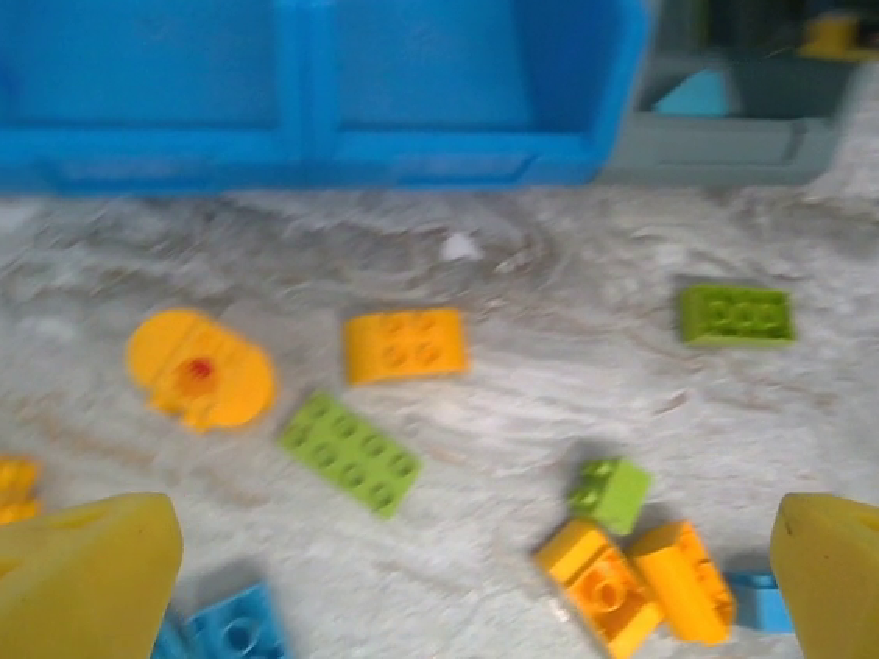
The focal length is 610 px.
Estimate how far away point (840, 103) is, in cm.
35.9
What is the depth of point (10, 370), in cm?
27.0
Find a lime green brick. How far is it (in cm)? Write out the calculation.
Pixel: (611, 488)
Edges: (578, 480), (642, 506)
Size in pixels = sqrt((642 - 578)^2 + (506 - 480)^2) = 69 px
Real size: about 3.4 cm
Depth = focal length * real size / size in pixels = 610 * 3.4 / 69 = 30.1 cm
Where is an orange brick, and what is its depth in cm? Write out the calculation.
Pixel: (611, 602)
Edges: (575, 608), (628, 567)
Size in pixels = sqrt((628 - 575)^2 + (608 - 567)^2) = 67 px
Real size: about 3.2 cm
Depth = focal length * real size / size in pixels = 610 * 3.2 / 67 = 29.1 cm
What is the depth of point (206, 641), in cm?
24.0
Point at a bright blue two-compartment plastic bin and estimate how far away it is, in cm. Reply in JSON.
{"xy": [141, 56], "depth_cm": 32.7}
